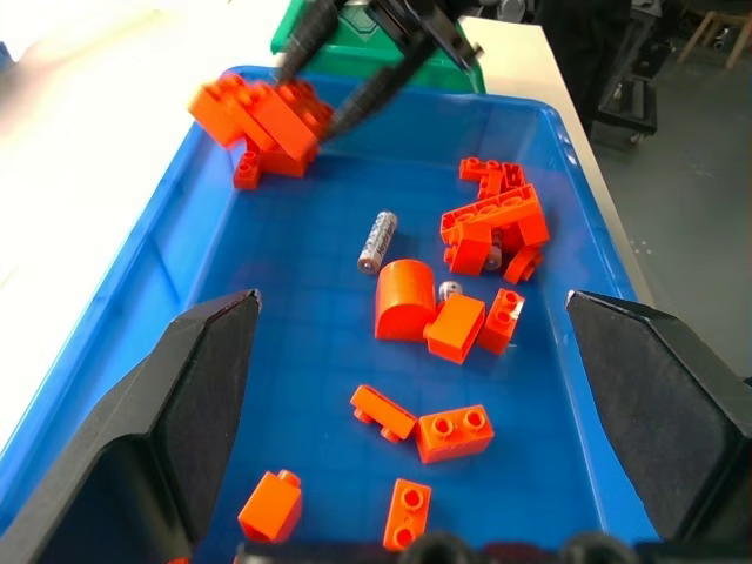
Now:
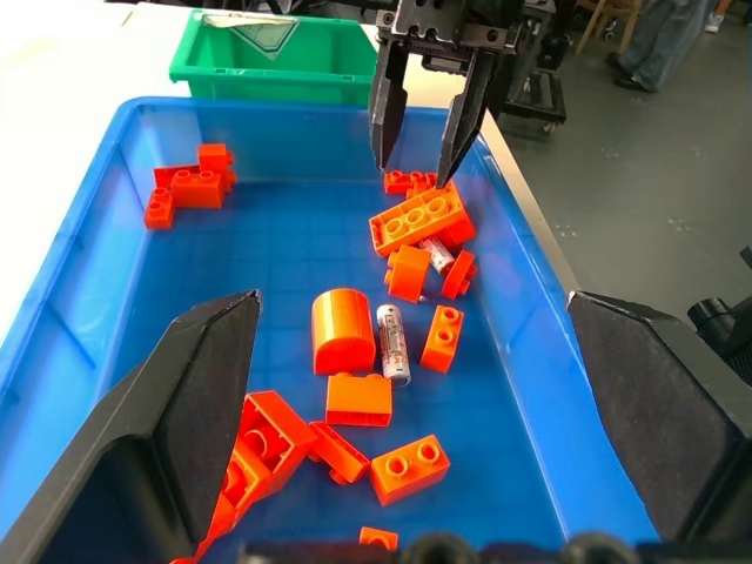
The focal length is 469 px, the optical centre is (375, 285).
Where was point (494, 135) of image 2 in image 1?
[577, 132]
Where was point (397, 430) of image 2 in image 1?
[448, 395]
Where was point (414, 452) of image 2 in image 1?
[460, 417]
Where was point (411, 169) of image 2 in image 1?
[489, 158]
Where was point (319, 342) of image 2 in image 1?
[383, 307]
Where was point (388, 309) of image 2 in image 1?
[451, 286]
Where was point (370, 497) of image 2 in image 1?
[413, 453]
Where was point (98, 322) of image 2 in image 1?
[186, 262]
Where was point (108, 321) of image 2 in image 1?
[195, 263]
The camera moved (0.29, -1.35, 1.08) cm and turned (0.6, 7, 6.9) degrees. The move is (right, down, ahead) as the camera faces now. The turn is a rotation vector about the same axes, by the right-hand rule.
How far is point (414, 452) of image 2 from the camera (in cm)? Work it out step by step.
Match in image 1: (460, 417)
Lens distortion: small
Corrected for the turn = (460, 417) rotated by (-0.6, -7, -6.9) degrees = (417, 412)
Disparity in y = 412 - 452 = -40 px
Pixels from centre = 412 - 285 = 127 px
Depth = (focal length * move down - pixels from centre * move ahead) / disparity = (469 * (-1.35) - 127 * 1.08) / (-40) = (-633.15 - 137.16) / (-40) = -770.31 / (-40) = 19.3 cm
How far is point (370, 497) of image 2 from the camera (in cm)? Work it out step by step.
Match in image 1: (413, 453)
Lens distortion: small
Corrected for the turn = (413, 453) rotated by (-0.6, -7, -6.9) degrees = (376, 455)
Disparity in y = 455 - 497 = -42 px
Pixels from centre = 455 - 285 = 170 px
Depth = (focal length * move down - pixels from centre * move ahead) / disparity = (469 * (-1.35) - 170 * 1.08) / (-42) = (-633.15 - 183.6) / (-42) = -816.75 / (-42) = 19.4 cm
